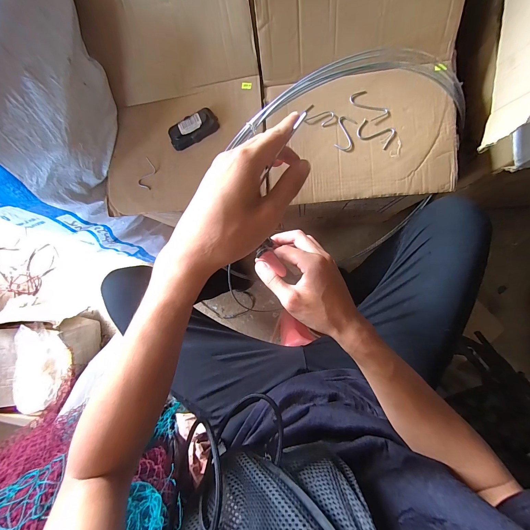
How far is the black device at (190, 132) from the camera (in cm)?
55.1
